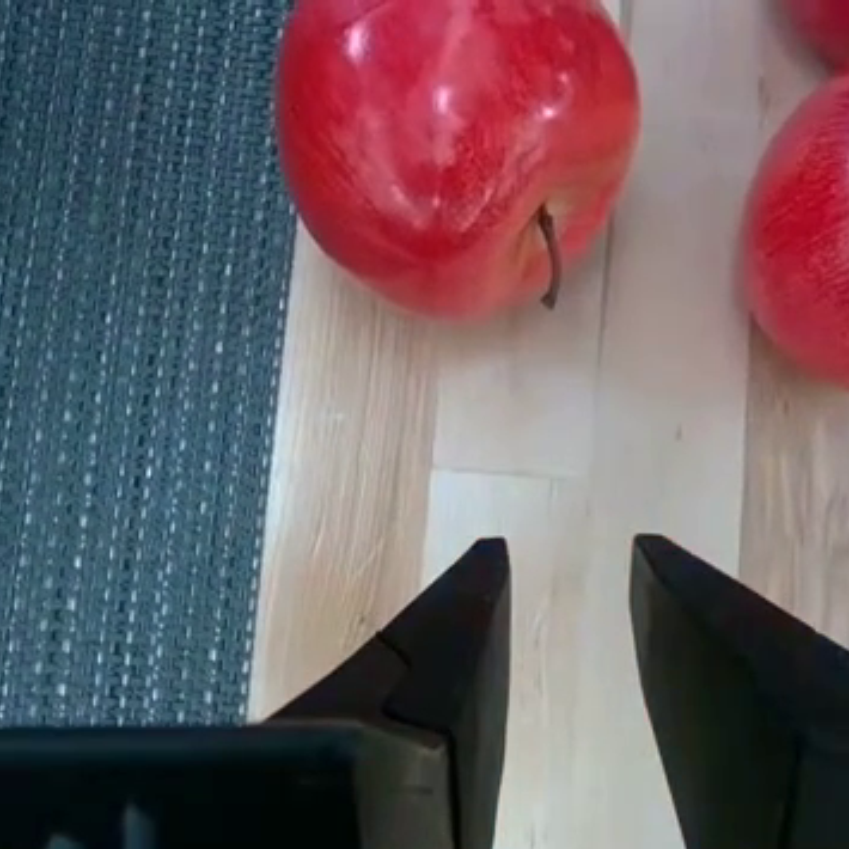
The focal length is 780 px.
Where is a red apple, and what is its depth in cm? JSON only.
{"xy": [455, 99], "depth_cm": 15.1}
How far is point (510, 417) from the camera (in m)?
0.21
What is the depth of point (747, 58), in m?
0.23
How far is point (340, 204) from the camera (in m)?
0.16
